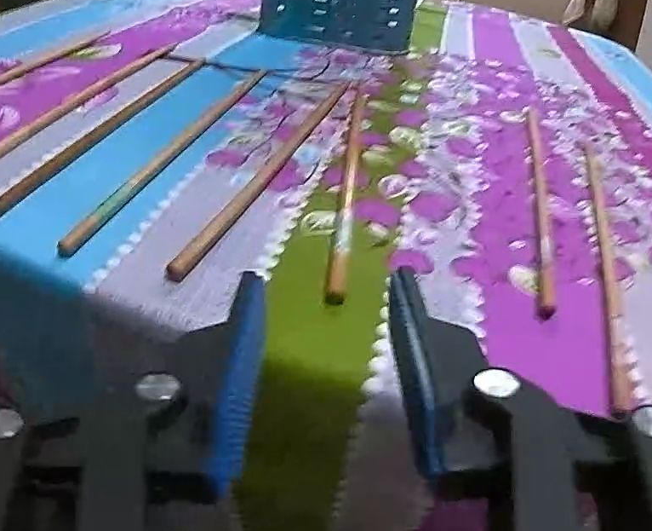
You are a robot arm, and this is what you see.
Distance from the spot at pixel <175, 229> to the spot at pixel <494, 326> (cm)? Around 13.1 cm
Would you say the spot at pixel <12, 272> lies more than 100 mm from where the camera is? Yes
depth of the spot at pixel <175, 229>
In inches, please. Around 8.3 in
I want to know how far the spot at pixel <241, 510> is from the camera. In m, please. Around 0.214 m
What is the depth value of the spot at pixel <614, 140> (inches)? Around 13.8 in
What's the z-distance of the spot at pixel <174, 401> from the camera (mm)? Around 78 mm
